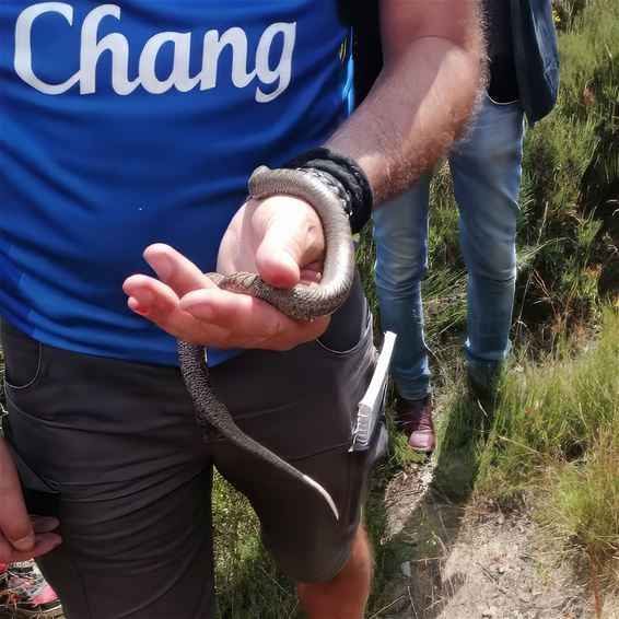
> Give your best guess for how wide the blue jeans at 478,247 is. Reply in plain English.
The width across the blue jeans at 478,247 works out to 1.2 ft.
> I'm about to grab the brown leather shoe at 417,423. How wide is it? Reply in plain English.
Side to side, the width of the brown leather shoe at 417,423 is about 0.3 ft.
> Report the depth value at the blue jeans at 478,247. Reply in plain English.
From the lens, the blue jeans at 478,247 is about 9.9 ft away.
